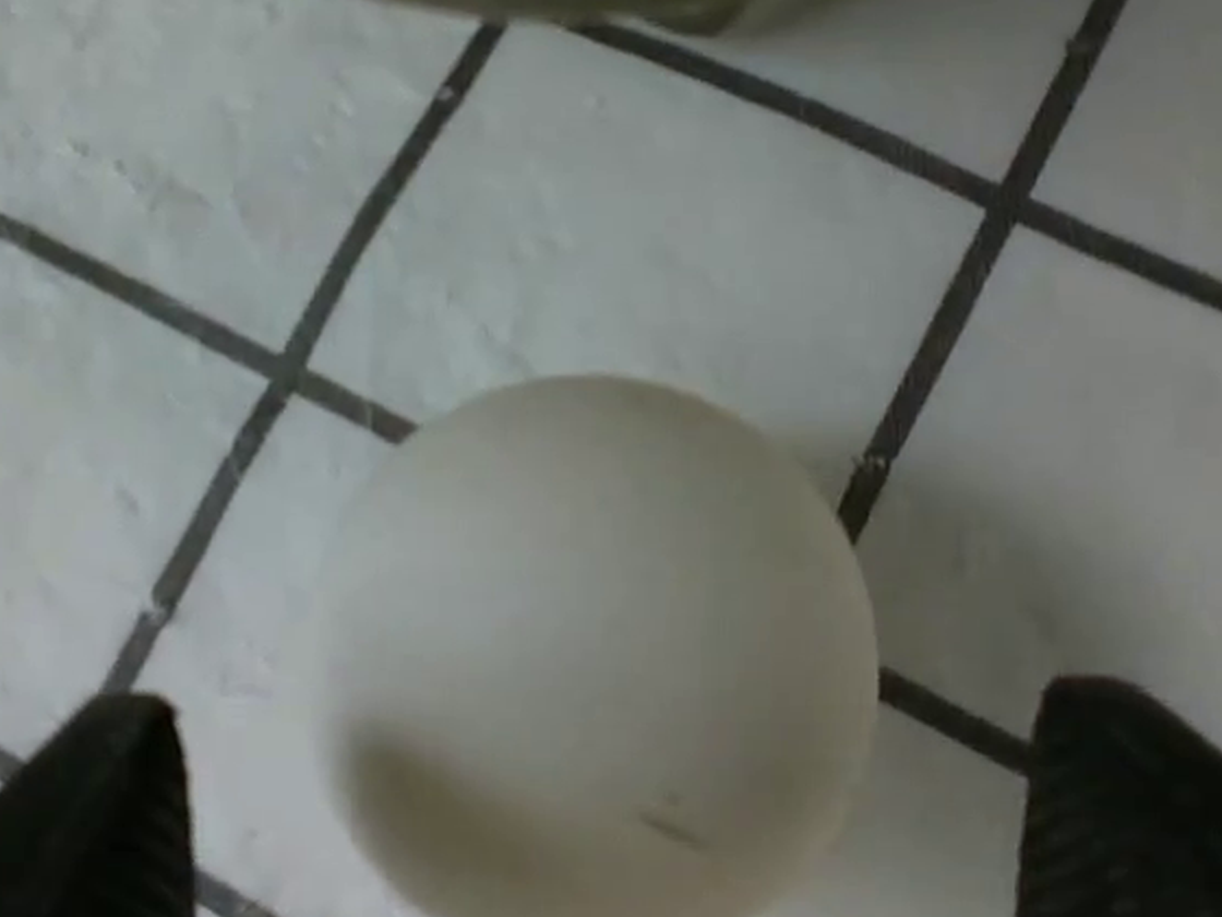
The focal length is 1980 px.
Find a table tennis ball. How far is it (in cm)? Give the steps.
Pixel: (603, 649)
Edge pixels: (324, 652), (875, 694)
Apparent span = √((875 - 324)² + (694 - 652)²) = 553 px
Real span ≈ 3.7 cm
Distance from the camera = focal length · real span / apparent span = 1980 · 3.7 / 553 = 13.2 cm
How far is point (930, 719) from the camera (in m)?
0.151
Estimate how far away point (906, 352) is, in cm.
16.0
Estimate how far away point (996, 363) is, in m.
0.158
